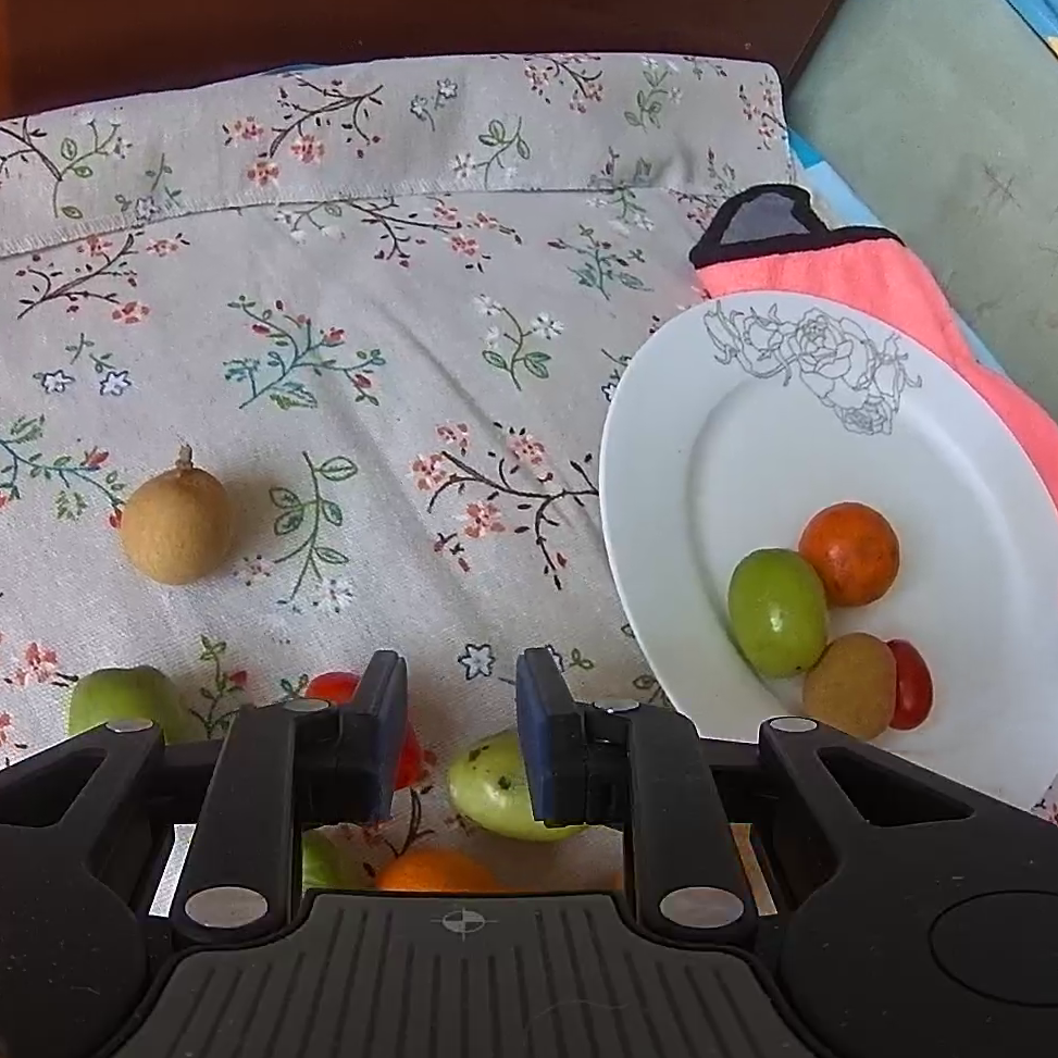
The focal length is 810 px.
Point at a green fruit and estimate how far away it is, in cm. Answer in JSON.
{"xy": [776, 599], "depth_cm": 20.0}
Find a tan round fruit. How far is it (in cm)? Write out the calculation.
Location: (178, 515)
Endpoints: (141, 484), (218, 566)
Size in pixels = sqrt((218 - 141)**2 + (566 - 484)**2) = 112 px
Real size ~ 2.6 cm
Depth = focal length * real size / size in pixels = 810 * 2.6 / 112 = 18.8 cm
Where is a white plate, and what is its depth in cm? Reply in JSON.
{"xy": [758, 413], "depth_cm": 26.2}
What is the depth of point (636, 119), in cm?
34.2
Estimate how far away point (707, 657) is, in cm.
20.4
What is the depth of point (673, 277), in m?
0.312
